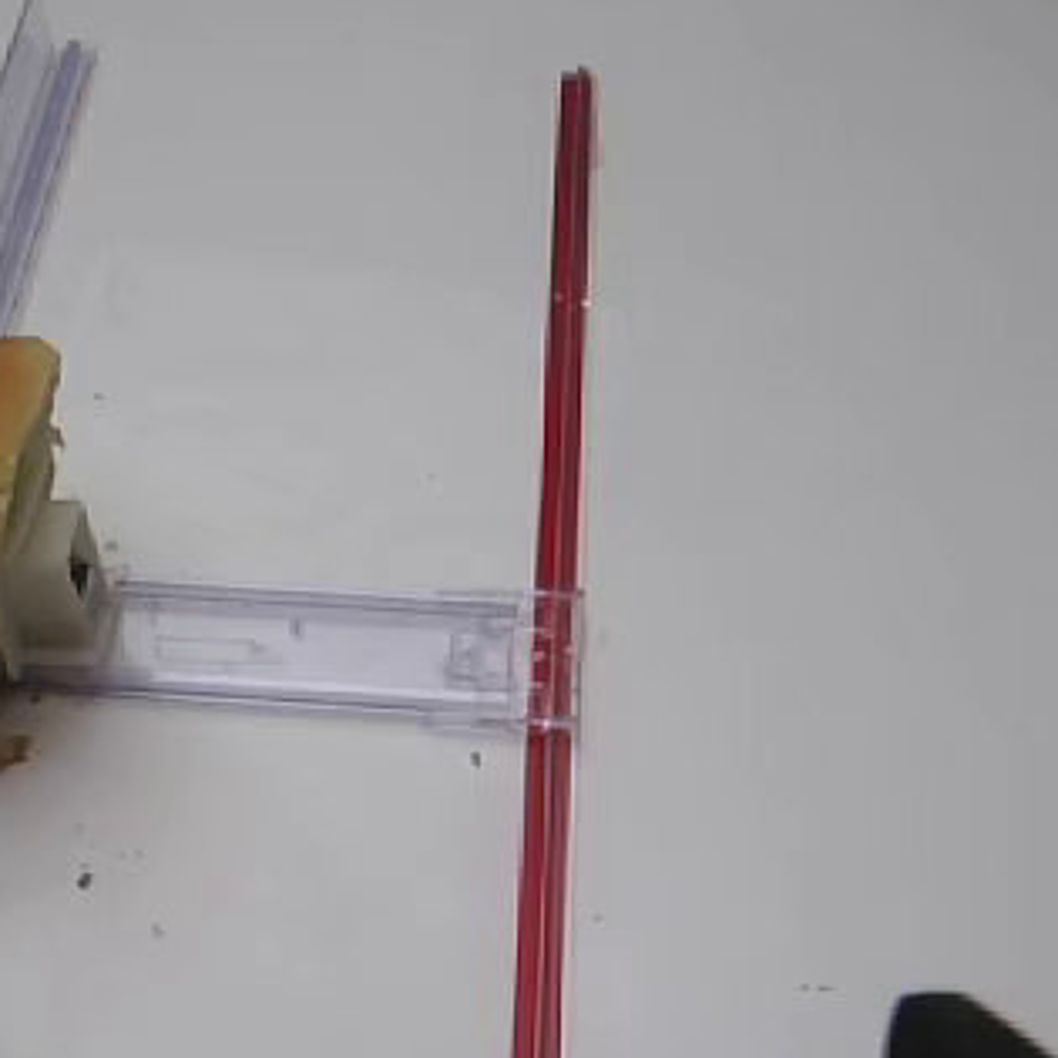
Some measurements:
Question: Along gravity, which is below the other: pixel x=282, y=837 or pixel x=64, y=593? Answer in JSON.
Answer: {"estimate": "pixel x=282, y=837"}

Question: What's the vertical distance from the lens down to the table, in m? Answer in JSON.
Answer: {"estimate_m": 0.331}

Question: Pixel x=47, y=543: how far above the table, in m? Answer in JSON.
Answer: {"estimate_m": 0.045}

